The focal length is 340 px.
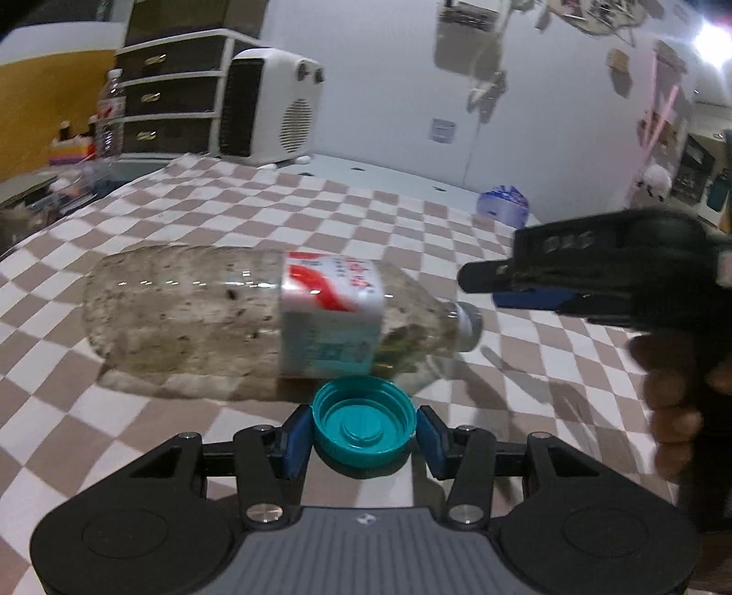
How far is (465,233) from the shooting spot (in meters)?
0.440

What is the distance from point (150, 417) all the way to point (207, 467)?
0.246ft

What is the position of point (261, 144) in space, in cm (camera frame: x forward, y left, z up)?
(48.9, 17.3, 31.7)

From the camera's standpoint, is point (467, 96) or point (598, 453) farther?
point (467, 96)

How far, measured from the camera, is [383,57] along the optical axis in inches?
23.42

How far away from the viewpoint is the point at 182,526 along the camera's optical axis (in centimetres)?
5.0

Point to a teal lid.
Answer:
[365, 426]

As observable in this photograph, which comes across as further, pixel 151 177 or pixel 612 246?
pixel 151 177

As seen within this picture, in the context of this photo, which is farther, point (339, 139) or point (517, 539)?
point (339, 139)

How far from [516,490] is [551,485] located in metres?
0.108

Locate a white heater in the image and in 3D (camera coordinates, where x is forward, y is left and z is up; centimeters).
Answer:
[270,108], at (45.6, 15.5, 37.1)

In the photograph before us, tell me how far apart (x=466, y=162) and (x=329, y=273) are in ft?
2.377

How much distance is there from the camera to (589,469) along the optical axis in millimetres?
68

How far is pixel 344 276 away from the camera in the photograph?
156mm

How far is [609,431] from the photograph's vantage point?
19.6 centimetres

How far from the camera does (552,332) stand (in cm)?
28.7

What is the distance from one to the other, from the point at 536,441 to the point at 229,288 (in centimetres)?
13.6

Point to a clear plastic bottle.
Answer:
(256, 316)

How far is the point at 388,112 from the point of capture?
679mm

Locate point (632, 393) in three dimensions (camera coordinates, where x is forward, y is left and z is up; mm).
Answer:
(236, -240, -53)
